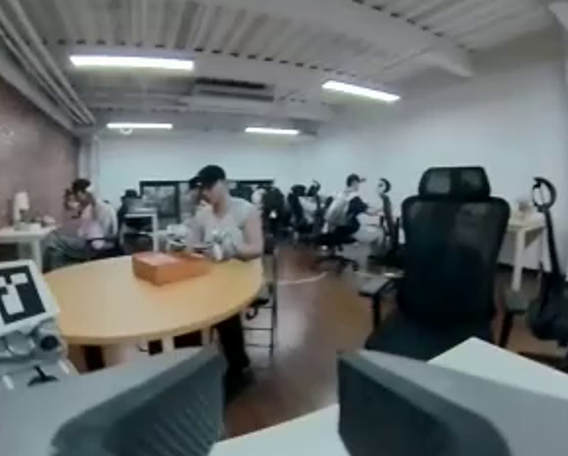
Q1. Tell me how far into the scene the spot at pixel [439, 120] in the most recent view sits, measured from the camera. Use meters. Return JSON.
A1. {"estimate_m": 4.34}

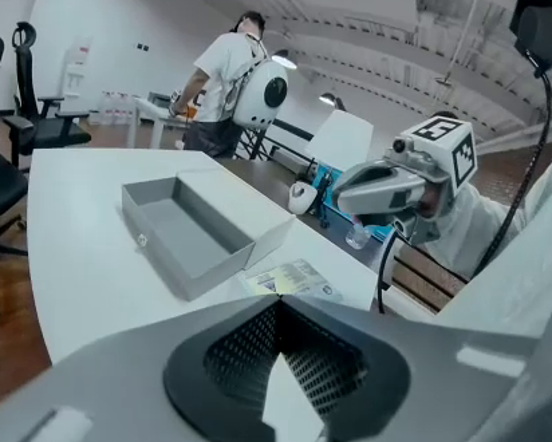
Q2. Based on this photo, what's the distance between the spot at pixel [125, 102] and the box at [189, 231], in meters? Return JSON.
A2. {"estimate_m": 4.16}

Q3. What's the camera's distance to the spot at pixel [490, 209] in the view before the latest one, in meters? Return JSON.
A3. {"estimate_m": 1.27}

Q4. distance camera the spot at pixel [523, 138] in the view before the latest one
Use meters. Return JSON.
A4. {"estimate_m": 3.25}

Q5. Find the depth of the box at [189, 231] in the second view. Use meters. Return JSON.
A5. {"estimate_m": 0.38}

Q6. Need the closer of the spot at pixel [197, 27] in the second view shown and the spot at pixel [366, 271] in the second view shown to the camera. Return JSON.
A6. {"estimate": "spot at pixel [366, 271] in the second view shown"}

